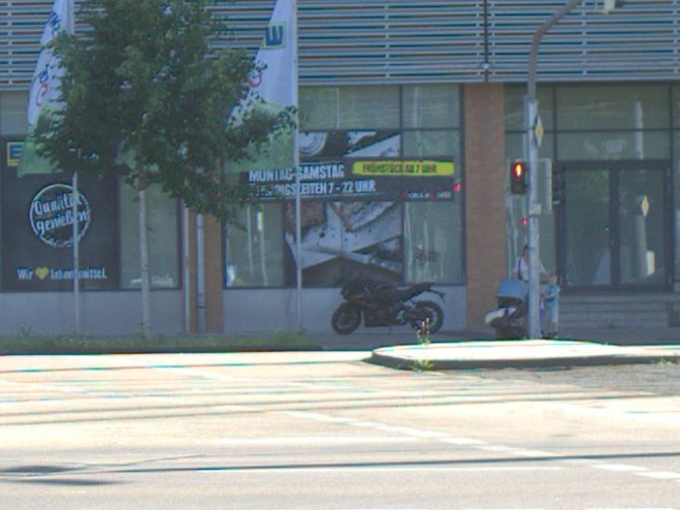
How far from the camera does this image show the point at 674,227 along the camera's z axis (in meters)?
69.3

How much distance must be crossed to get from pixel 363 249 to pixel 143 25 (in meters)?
11.0

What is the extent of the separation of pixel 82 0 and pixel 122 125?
365 inches

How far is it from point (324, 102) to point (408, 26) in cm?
278

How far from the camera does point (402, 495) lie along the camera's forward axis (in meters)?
20.5

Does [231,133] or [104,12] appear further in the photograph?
[104,12]

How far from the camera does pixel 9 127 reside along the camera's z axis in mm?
66726

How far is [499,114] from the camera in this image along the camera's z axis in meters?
67.0

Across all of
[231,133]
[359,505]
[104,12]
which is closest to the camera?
[359,505]

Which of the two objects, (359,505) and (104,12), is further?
(104,12)

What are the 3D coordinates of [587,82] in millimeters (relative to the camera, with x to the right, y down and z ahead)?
(4781, -3335, 69215)

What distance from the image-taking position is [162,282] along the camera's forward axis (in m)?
66.8

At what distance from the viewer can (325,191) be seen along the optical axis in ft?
220

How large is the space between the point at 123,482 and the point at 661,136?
48.8 metres

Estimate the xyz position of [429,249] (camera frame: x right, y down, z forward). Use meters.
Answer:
(1.70, -0.11, 67.02)

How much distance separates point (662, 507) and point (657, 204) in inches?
1951

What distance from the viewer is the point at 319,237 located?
6690 cm

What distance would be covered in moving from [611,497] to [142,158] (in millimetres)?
37919

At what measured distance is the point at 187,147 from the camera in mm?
57826

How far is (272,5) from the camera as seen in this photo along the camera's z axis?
66.2 meters

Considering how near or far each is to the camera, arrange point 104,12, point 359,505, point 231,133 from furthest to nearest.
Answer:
point 104,12 > point 231,133 > point 359,505

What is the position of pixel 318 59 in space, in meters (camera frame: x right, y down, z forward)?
(-0.39, -3.54, 64.69)
